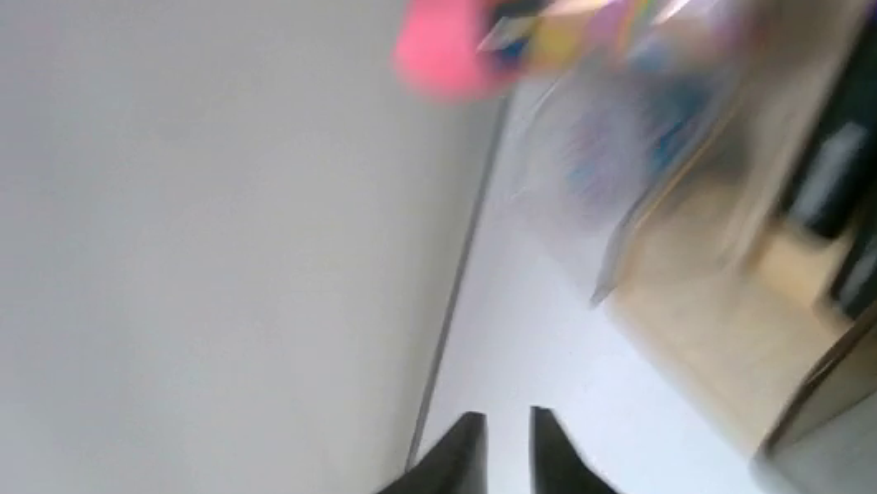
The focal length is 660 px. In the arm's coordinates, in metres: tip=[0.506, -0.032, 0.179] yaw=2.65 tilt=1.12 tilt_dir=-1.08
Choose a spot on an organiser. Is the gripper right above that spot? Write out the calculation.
Organiser: pixel (744, 318)
Going straight down, the gripper lands at: (855, 328)
Gap right in the picture ≈ -0.065 m
Gap up in the picture ≈ -0.019 m
Picture right, in the arm's axes = (cos(yaw), sin(yaw)) = (cos(2.65), sin(2.65)) = (-0.882, 0.472)
Picture up, in the arm's axes = (-sin(yaw), cos(yaw)) = (-0.472, -0.882)
Move = gap right × picture right + gap up × picture up = -0.065 × (-0.882, 0.472) + (-0.019) × (-0.472, -0.882) = (0.066, -0.014) m
Goal = tip + move = (0.506, -0.032) + (0.066, -0.014) = (0.572, -0.046) m
Distance to move = √(0.066² + (-0.014)²) = 0.067 m
Lined up (within 0.02 m)? 0.067 ≥ 0.02, so no
